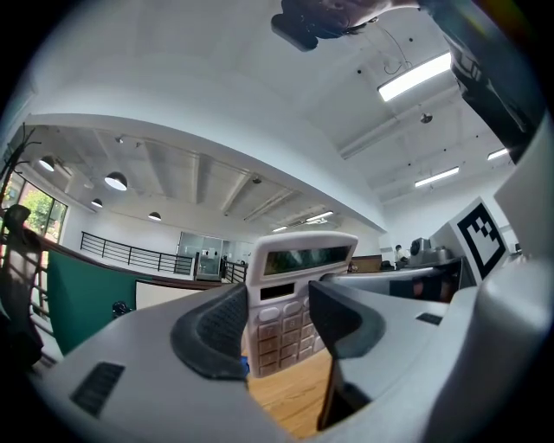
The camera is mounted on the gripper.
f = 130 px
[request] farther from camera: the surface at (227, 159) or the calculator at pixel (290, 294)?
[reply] The surface at (227, 159)
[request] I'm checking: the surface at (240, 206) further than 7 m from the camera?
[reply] No
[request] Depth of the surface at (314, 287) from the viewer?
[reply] 0.08 m
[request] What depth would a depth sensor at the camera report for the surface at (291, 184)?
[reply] 1.56 m
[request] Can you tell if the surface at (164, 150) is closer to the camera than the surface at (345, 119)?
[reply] No
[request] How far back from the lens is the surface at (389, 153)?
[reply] 2.16 m
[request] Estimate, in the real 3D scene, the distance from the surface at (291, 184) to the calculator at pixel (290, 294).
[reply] 1.56 m
